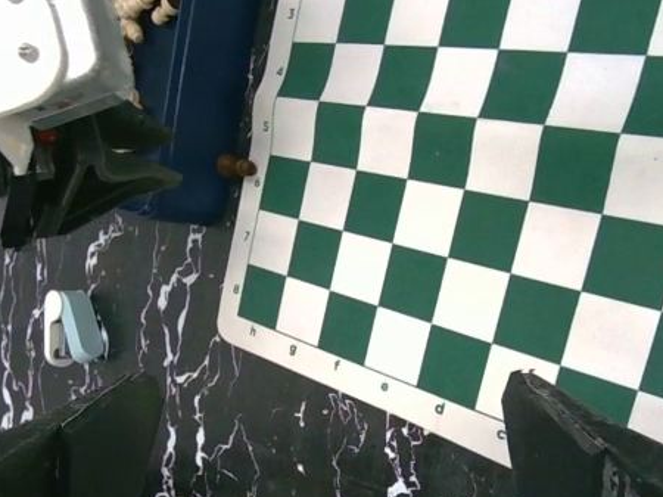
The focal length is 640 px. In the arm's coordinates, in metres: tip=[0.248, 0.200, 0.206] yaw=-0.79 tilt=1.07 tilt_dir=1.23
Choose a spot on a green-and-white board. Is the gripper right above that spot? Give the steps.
Green-and-white board: at (569, 133)
Spot straight below the gripper: (590, 360)
Offset right in the image ≈ -0.006 m
Offset up in the image ≈ 0.107 m
Image right, in the arm's axes = (cos(yaw), sin(yaw)) = (cos(-0.79), sin(-0.79)) = (0.704, -0.710)
Image up, in the arm's axes = (-sin(yaw), cos(yaw)) = (0.710, 0.704)
Move = offset right × image right + offset up × image up = -0.006 × (0.704, -0.710) + 0.107 × (0.710, 0.704) = (0.072, 0.080) m
Goal = tip + move = (0.248, 0.200) + (0.072, 0.080) = (0.320, 0.280) m
Length of the move = √(0.072² + 0.080²) = 0.108 m
Lined up (within 0.02 m)? 0.108 ≥ 0.02, so no
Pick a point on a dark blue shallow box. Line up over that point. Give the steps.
Dark blue shallow box: at (192, 56)
Spot straight below the gripper: (590, 360)
Offset right in the image ≈ -0.226 m
Offset up in the image ≈ 0.187 m
Image right, in the arm's axes = (cos(yaw), sin(yaw)) = (cos(-0.79), sin(-0.79)) = (0.704, -0.710)
Image up, in the arm's axes = (-sin(yaw), cos(yaw)) = (0.710, 0.704)
Move = offset right × image right + offset up × image up = -0.226 × (0.704, -0.710) + 0.187 × (0.710, 0.704) = (-0.026, 0.292) m
Goal = tip + move = (0.248, 0.200) + (-0.026, 0.292) = (0.222, 0.492) m
Length of the move = √((-0.026)² + 0.292²) = 0.293 m
Already lined up (within 0.02 m)? 0.293 ≥ 0.02, so no
